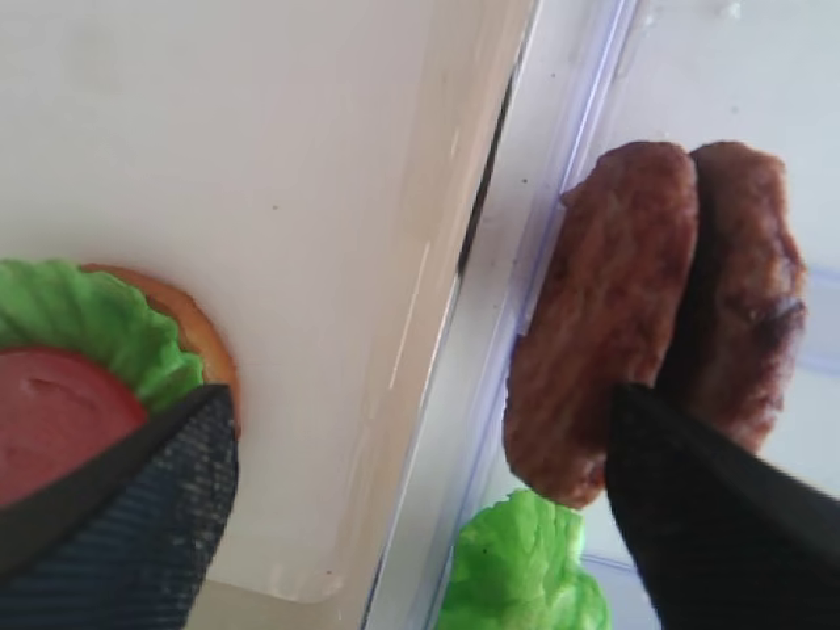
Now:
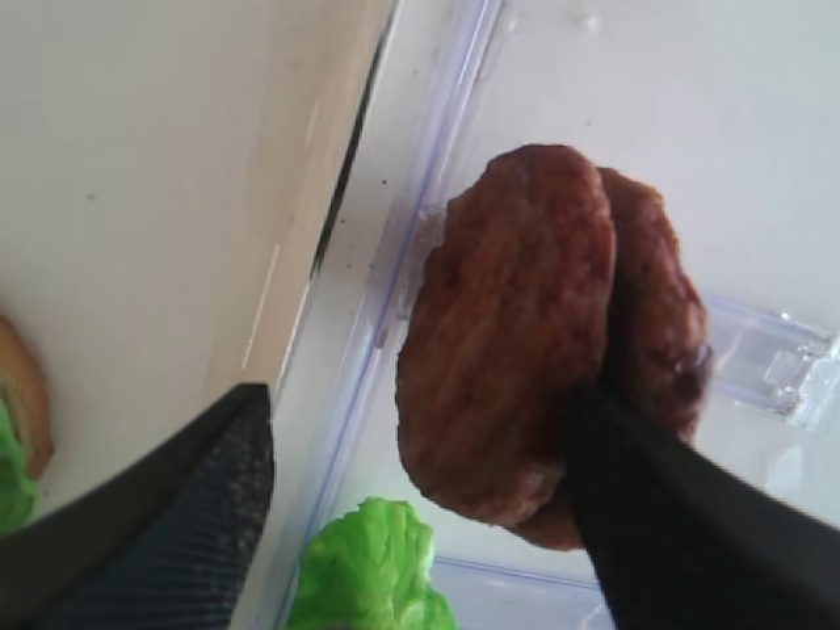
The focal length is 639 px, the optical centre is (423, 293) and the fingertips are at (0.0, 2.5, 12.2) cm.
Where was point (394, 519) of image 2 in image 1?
[543, 509]
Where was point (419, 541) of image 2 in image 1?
[568, 528]
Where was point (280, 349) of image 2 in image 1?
[426, 355]
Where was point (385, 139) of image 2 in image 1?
[525, 140]
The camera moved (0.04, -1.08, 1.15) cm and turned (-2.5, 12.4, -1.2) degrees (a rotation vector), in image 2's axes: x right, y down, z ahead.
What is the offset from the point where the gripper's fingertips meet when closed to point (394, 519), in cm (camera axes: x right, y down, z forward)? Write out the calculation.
Match in image 1: (543, 509)
Lens distortion: small
Corrected for the turn = (543, 509) rotated by (2.5, -12.4, 1.2) degrees = (399, 476)
Disparity in y = 476 - 519 = -43 px
Pixels from centre = 476 - 293 = 183 px
Depth = (focal length * move down - pixels from centre * move ahead) / disparity = (639 * (-1.08) - 183 * 1.15) / (-43) = (-690.12 - 210.45) / (-43) = -900.57 / (-43) = 20.9 cm
Right of the camera = (x - centre x) * depth / focal length = (394 - 423) * 20.9 / 639 = -0.9 cm
Down from the camera = (y - centre y) * depth / focal length = (519 - 293) * 20.9 / 639 = 7.4 cm
Offset = (right, down, depth) - fingertips = (-0.9, 7.4, 20.9) - (0.0, 2.5, 12.2) = (-0.9, 4.9, 8.7) cm
If I closed now, would that point be between the fingertips? no
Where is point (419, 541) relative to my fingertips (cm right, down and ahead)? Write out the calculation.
Match in image 1: (568, 528)
Lens distortion: small
Corrected for the turn = (568, 528) rotated by (2.5, -12.4, 1.2) degrees = (422, 493)
Disparity in y = 493 - 541 = -48 px
Pixels from centre = 493 - 293 = 200 px
Depth = (focal length * move down - pixels from centre * move ahead) / disparity = (639 * (-1.08) - 200 * 1.15) / (-48) = (-690.12 - 230) / (-48) = -920.12 / (-48) = 19.2 cm
Right of the camera = (x - centre x) * depth / focal length = (419 - 423) * 19.2 / 639 = -0.1 cm
Down from the camera = (y - centre y) * depth / focal length = (541 - 293) * 19.2 / 639 = 7.5 cm
Offset = (right, down, depth) - fingertips = (-0.1, 7.5, 19.2) - (0.0, 2.5, 12.2) = (-0.1, 5.0, 7.0) cm
If I closed now, would that point be between the fingertips? no
